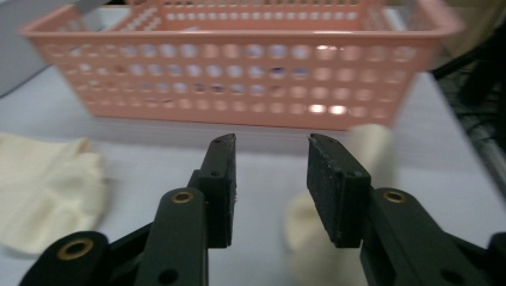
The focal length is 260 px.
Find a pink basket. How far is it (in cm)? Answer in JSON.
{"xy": [301, 63], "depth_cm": 16.7}
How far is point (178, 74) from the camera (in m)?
0.19
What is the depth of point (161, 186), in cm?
18.2
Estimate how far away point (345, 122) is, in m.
0.20
